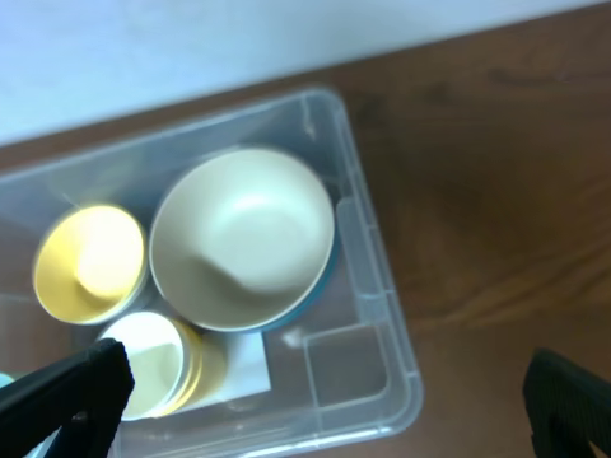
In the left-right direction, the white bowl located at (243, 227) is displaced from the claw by 3 in left.
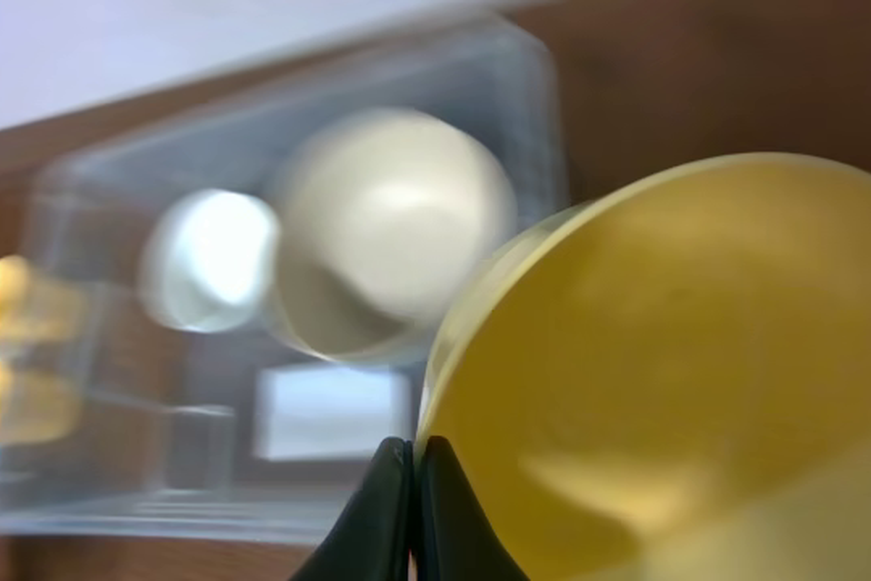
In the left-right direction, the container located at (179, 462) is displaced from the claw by 8 in left.
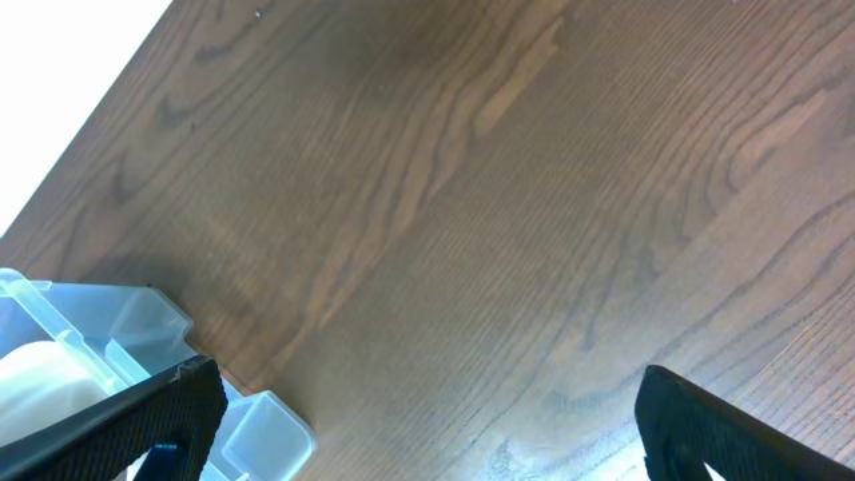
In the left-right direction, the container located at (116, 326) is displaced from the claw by 10 in left.
